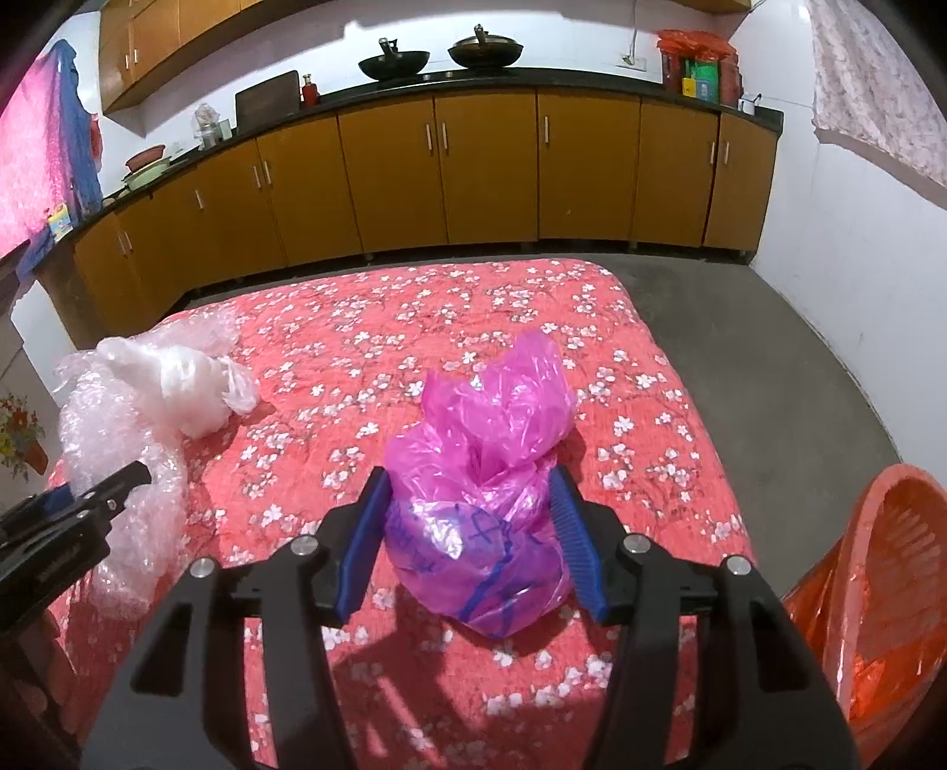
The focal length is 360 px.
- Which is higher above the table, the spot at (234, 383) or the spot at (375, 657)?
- the spot at (234, 383)
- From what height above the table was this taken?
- approximately 140mm
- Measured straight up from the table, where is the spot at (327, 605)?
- approximately 73mm
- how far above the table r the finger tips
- approximately 24mm
